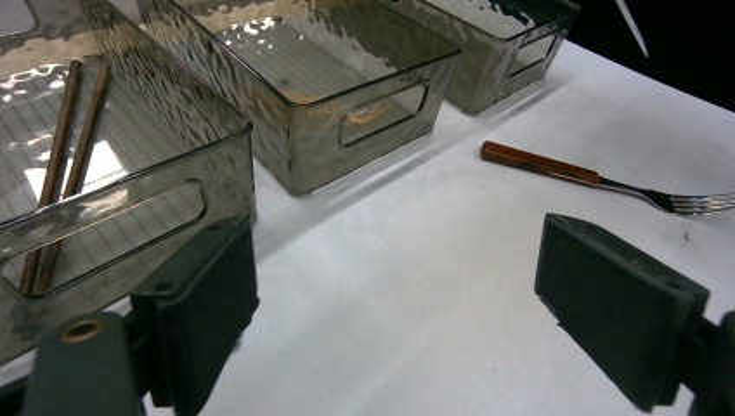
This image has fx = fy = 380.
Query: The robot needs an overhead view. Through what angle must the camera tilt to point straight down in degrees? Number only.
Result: 42
